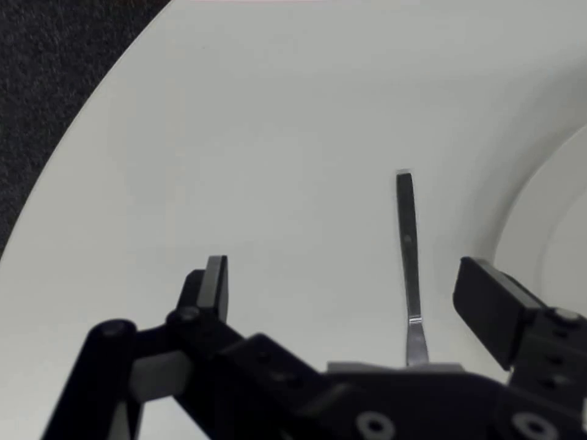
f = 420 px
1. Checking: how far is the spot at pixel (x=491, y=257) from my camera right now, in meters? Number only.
0.32
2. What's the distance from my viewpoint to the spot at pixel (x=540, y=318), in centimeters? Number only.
12
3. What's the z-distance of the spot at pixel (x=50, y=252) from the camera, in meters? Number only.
0.30
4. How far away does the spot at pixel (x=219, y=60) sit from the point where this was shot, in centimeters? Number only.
28
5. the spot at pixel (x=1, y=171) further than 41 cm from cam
yes
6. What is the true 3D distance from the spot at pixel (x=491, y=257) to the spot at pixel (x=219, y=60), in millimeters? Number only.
241
